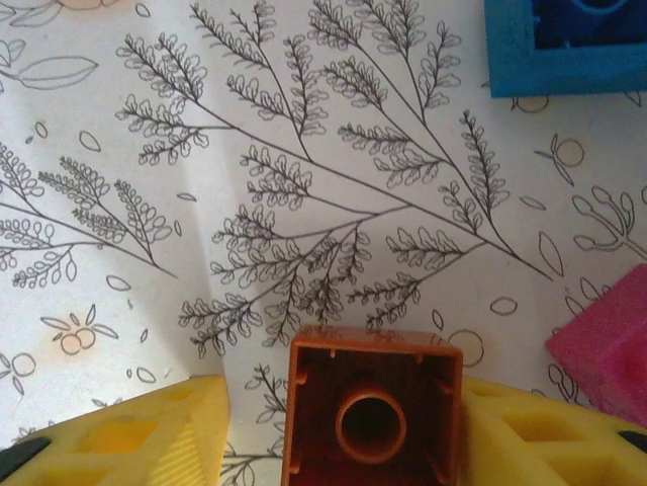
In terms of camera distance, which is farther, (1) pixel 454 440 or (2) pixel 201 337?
(2) pixel 201 337

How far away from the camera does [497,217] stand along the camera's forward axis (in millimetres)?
96

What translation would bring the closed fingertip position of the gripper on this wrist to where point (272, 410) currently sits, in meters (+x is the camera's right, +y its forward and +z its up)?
(-0.014, 0.001, -0.005)

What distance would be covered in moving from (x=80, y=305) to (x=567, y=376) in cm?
12.0

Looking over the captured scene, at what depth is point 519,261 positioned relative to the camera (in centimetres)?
9.6

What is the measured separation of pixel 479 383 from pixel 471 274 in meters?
0.025

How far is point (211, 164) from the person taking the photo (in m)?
0.099

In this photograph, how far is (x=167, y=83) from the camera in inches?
3.95

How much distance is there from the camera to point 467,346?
0.310 ft

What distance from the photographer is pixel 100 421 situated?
6.9 centimetres

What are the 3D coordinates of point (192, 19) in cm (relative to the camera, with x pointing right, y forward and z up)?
(-3.5, 10.1, 5.8)

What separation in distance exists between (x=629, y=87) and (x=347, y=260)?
0.080 metres

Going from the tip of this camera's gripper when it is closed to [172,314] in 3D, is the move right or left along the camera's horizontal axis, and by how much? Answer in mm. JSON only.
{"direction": "left", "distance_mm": 39}

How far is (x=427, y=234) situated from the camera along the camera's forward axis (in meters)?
0.097

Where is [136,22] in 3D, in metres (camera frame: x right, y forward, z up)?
(-0.049, 0.102, 0.057)

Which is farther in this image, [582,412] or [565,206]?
[565,206]

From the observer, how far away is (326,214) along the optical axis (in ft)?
0.319

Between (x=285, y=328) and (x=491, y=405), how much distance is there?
1.88 inches

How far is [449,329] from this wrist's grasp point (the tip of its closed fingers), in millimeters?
32

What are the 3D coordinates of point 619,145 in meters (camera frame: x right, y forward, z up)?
(0.073, 0.097, 0.024)

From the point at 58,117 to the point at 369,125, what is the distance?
0.262 ft

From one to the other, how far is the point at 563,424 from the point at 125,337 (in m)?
0.095

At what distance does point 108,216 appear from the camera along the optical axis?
3.88 inches
